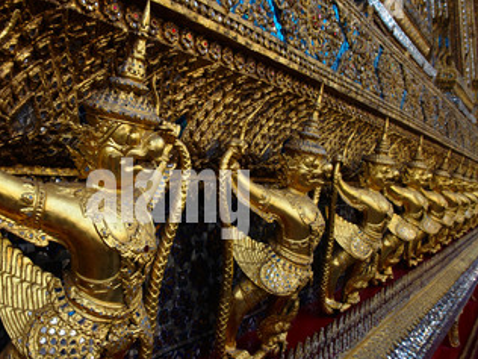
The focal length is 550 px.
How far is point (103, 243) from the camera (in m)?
1.161
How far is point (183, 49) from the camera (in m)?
1.433
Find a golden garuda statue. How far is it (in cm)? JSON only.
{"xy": [85, 231], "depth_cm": 114.2}
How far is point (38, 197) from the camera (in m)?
1.098
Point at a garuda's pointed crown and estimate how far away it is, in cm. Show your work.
Pixel: (127, 87)
Opposite edges: (118, 120), (148, 3)
Size in pixels = √((148 - 118)² + (120 - 3)²) = 121 px
Real size ≈ 25.1 cm
Distance from the camera = focal length · real size / size in pixels = 550 · 25.1 / 121 = 114.1 cm
